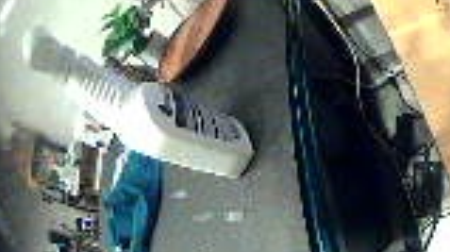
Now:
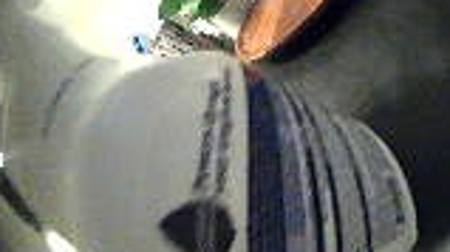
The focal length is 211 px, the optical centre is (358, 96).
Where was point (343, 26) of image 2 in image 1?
[216, 56]
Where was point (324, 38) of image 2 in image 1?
[207, 64]
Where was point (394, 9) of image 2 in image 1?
[238, 45]
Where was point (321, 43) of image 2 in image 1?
[205, 67]
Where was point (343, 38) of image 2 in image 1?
[216, 63]
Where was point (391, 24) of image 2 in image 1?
[235, 53]
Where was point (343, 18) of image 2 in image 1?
[217, 51]
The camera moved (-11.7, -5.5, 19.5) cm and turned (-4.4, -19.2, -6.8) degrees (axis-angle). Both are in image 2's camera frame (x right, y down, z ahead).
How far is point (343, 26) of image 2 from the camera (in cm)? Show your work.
Match in image 1: (216, 56)
Lens distortion: too large to triangulate
Estimated depth ≈ 23.7 cm
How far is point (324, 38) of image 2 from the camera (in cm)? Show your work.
Match in image 1: (207, 64)
Lens distortion: too large to triangulate
Estimated depth ≈ 25.0 cm
